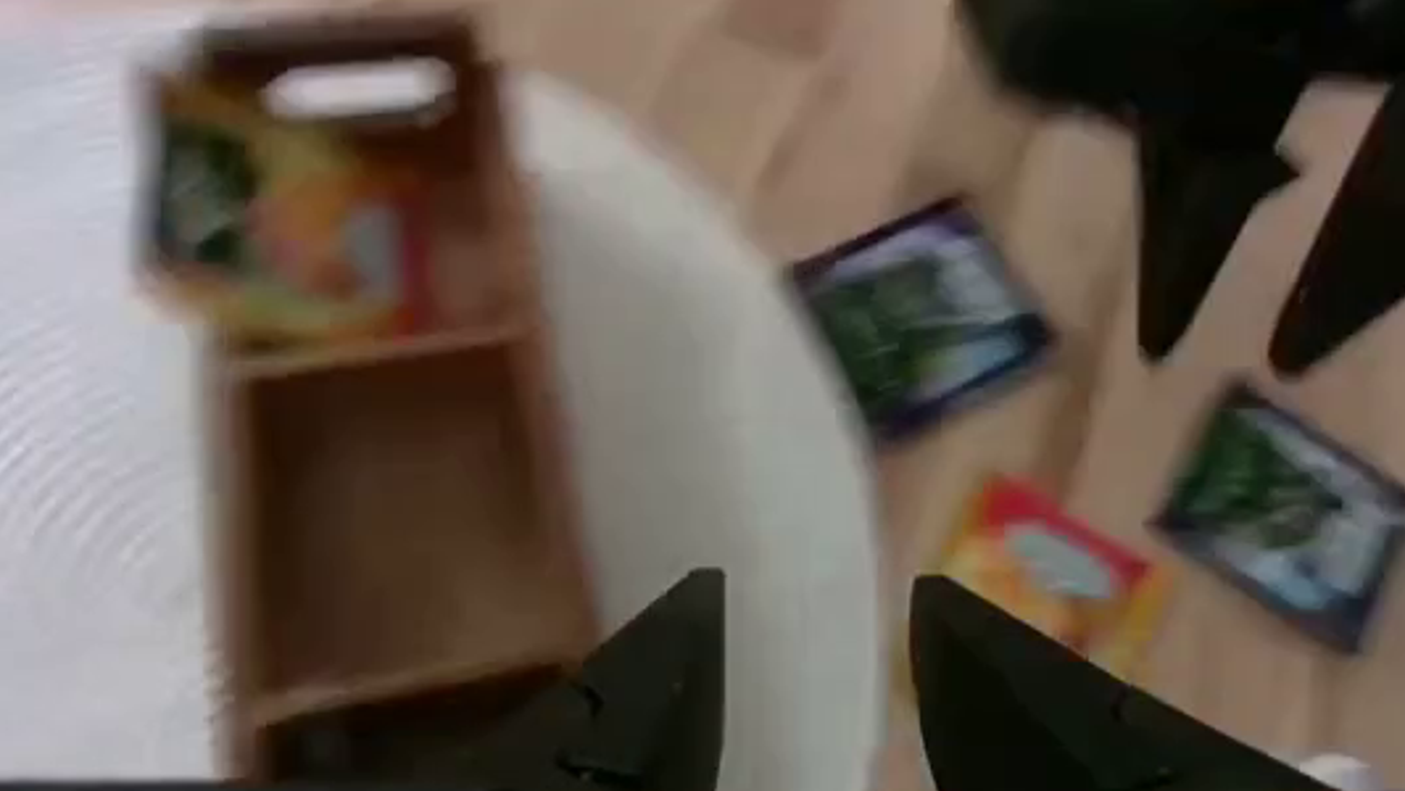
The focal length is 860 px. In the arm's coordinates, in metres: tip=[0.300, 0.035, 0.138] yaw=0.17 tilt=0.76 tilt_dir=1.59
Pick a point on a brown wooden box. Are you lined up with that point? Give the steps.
Brown wooden box: at (401, 589)
Where the gripper would land, going straight down: (726, 730)
Gap right in the picture ≈ -0.087 m
Gap up in the picture ≈ 0.034 m
Picture right, in the arm's axes = (cos(yaw), sin(yaw)) = (cos(0.17), sin(0.17)) = (0.986, 0.169)
Picture up, in the arm's axes = (-sin(yaw), cos(yaw)) = (-0.169, 0.986)
Move = gap right × picture right + gap up × picture up = -0.087 × (0.986, 0.169) + 0.034 × (-0.169, 0.986) = (-0.092, 0.019) m
Goal = tip + move = (0.300, 0.035) + (-0.092, 0.019) = (0.208, 0.054) m
Distance to move = √((-0.092)² + 0.019²) = 0.094 m
Lined up (within 0.02 m)? 0.094 ≥ 0.02, so no
